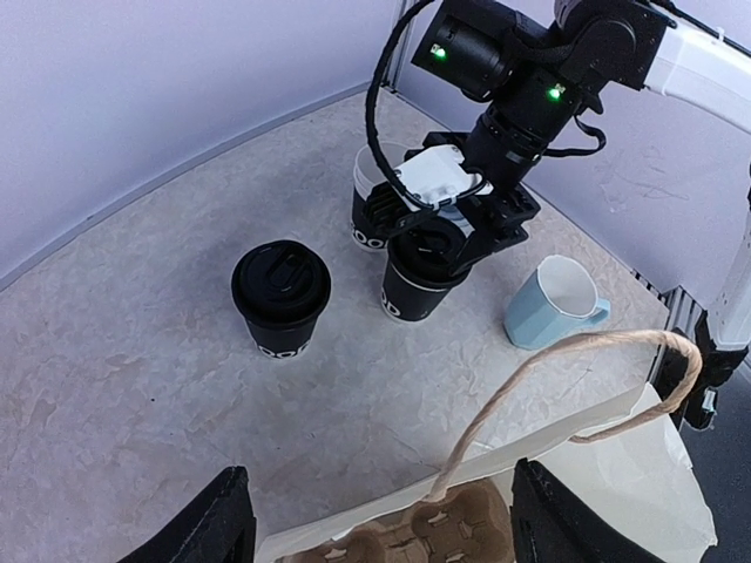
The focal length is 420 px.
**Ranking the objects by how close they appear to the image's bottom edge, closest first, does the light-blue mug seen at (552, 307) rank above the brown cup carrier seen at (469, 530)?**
no

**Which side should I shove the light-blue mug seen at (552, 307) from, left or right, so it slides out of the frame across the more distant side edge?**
right

